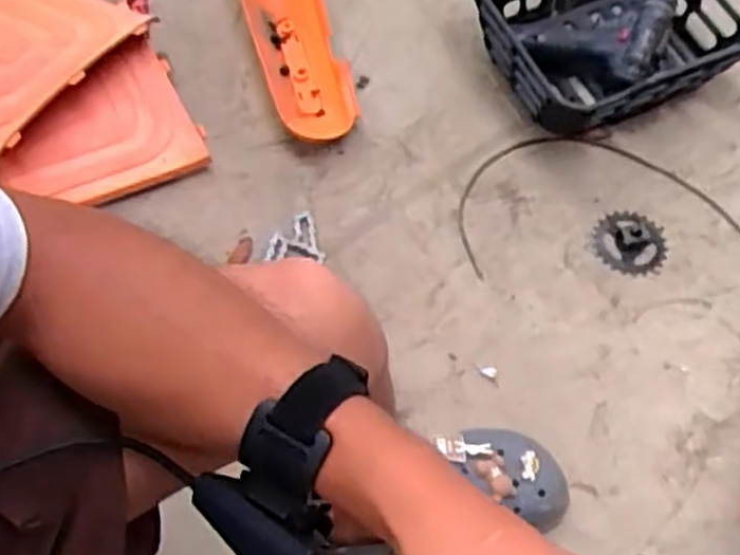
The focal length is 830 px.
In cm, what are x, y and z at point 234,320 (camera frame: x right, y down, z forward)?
(-5.8, 1.9, 35.3)

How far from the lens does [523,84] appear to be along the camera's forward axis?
3.305 ft

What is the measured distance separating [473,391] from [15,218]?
61.7cm

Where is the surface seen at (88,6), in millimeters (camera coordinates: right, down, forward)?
(-358, -344, 1051)

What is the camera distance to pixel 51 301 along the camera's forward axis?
0.366 meters

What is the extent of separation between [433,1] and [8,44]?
559mm

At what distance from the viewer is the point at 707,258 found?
3.241ft

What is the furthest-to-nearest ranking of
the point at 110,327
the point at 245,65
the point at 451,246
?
1. the point at 245,65
2. the point at 451,246
3. the point at 110,327

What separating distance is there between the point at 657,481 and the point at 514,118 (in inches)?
18.71

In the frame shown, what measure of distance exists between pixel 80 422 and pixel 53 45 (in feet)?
2.420

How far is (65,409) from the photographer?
1.340 feet

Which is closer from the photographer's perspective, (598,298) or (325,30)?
(598,298)

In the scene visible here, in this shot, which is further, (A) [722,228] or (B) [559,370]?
(A) [722,228]

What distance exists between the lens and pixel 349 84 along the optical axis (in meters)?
1.046

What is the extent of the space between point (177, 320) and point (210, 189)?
66.3 centimetres

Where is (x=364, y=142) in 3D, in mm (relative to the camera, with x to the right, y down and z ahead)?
(-7, -168, 1033)

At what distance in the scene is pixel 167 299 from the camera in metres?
0.357

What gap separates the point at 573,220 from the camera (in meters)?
0.989

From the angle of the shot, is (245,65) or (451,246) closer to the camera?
(451,246)

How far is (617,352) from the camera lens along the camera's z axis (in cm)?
92.1

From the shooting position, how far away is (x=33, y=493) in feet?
1.339

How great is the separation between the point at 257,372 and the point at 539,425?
1.935ft

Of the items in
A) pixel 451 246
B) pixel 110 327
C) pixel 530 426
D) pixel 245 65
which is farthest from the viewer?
pixel 245 65
